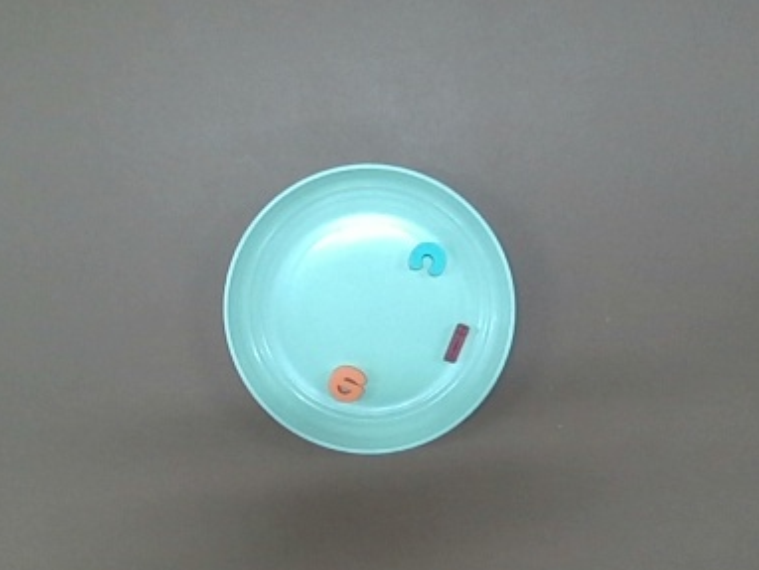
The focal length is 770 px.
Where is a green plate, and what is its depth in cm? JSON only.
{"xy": [332, 288], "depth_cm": 54.1}
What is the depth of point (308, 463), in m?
0.558
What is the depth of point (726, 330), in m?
0.546
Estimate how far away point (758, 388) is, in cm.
55.0
